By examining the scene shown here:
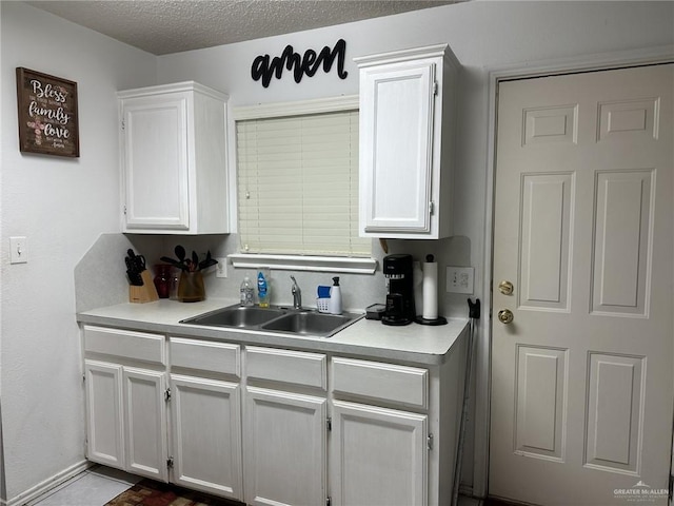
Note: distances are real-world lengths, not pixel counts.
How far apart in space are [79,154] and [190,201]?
2.08ft

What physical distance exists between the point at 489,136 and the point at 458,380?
119 centimetres

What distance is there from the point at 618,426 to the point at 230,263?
2.23 m

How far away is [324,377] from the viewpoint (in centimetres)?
199

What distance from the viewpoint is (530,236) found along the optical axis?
223 centimetres

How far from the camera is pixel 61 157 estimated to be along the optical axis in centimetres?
244

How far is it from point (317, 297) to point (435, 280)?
2.32 ft

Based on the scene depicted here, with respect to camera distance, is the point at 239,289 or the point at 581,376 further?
the point at 239,289

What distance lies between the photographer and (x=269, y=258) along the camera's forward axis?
2771 millimetres

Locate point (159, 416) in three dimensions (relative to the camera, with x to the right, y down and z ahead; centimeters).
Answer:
(-90, 83, 236)

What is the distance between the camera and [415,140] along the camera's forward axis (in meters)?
2.07

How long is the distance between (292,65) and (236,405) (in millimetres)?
1864

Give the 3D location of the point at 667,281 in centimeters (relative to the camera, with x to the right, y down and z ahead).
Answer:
(143, 13, 201)

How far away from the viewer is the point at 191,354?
2.25 m

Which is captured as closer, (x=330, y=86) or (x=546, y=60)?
(x=546, y=60)

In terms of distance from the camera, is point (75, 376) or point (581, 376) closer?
point (581, 376)

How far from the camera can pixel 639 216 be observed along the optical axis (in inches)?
80.0

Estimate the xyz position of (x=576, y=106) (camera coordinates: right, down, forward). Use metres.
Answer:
(1.09, -0.66, 2.11)

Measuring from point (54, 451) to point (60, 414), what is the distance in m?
0.19

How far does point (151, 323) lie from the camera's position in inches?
91.9

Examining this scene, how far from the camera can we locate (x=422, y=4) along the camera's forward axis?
230 cm
